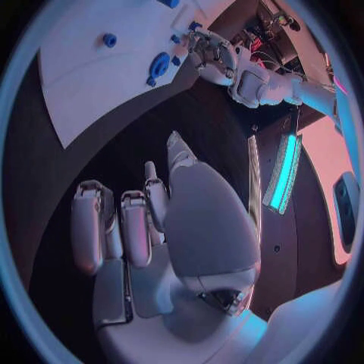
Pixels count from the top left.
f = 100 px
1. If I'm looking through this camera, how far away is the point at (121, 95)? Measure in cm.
18.1 centimetres.
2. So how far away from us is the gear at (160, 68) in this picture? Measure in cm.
18.9 centimetres.
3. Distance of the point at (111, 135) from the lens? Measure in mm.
277 millimetres.
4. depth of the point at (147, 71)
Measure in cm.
18.5 centimetres.
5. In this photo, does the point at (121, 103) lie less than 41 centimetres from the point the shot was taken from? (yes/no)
Yes.
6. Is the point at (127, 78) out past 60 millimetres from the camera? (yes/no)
Yes.
